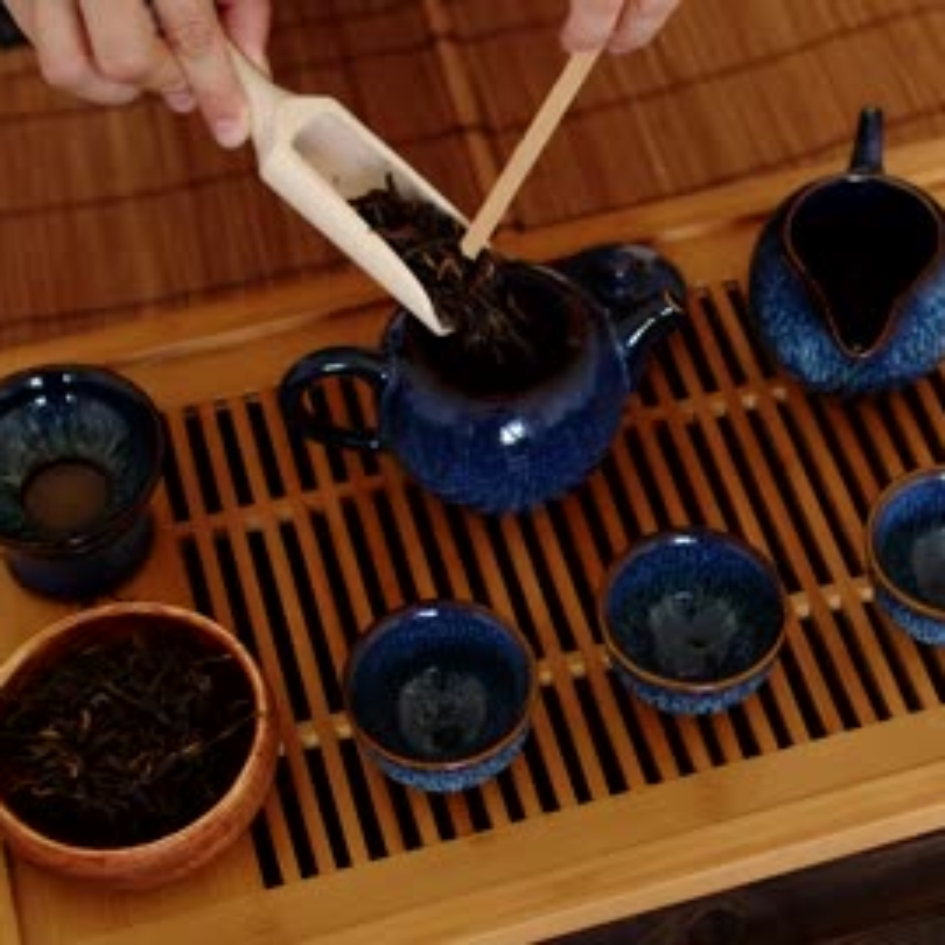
Looking through the camera, the wooden tea utensil at (x=337, y=176) is about 1037 millimeters away.
The distance from the wooden tea utensil at (x=337, y=176) to the wooden bowl at (x=225, y=747) is 203 millimeters.
